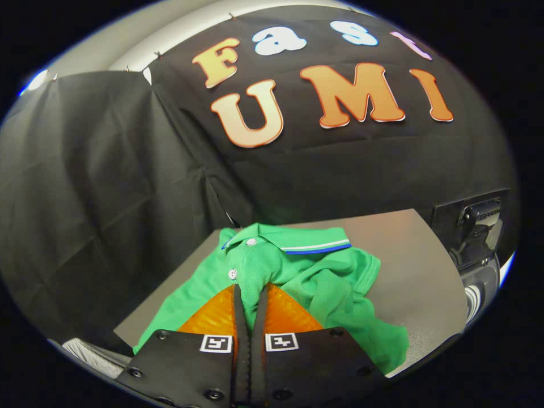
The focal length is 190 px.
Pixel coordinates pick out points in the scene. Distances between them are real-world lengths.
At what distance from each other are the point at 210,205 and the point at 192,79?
84.2 centimetres

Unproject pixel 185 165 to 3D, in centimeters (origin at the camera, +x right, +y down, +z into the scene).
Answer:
(-44.8, -23.5, 87.6)

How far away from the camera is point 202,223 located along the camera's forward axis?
943mm

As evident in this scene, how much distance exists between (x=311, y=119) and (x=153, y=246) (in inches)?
37.68

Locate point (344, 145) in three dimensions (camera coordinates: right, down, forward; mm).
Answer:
(301, -273, 691)

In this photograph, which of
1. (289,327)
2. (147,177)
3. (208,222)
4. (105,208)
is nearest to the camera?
(289,327)

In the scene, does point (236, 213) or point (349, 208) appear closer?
point (349, 208)

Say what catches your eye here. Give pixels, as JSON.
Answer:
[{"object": "green polo shirt", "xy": [314, 277]}, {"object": "dark machine", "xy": [479, 226]}]

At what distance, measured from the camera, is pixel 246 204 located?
1026mm

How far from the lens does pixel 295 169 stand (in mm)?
820

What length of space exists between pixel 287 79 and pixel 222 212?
869 mm

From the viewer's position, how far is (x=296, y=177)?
33.10 inches

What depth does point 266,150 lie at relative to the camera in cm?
82.6

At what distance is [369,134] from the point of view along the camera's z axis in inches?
24.76

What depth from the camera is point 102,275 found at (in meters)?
0.476

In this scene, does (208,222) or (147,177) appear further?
(208,222)

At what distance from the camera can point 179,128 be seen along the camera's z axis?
0.841 meters

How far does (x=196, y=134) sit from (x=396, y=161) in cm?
96.3
